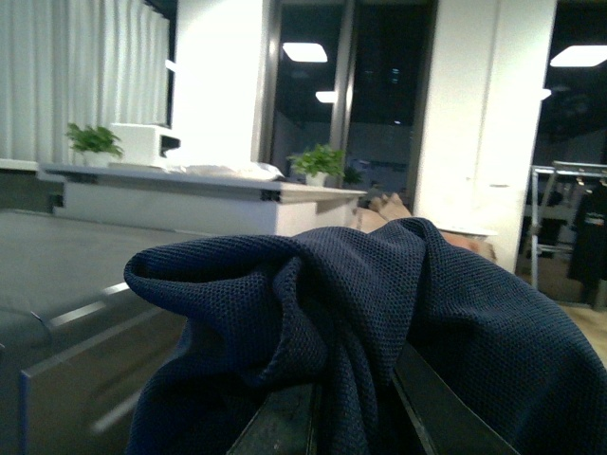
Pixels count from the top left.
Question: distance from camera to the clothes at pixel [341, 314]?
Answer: 0.072 m

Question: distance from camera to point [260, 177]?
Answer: 0.845 m

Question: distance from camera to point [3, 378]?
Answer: 0.234 m

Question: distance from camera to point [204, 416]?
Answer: 0.088 m

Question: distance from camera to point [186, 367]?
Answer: 0.081 m

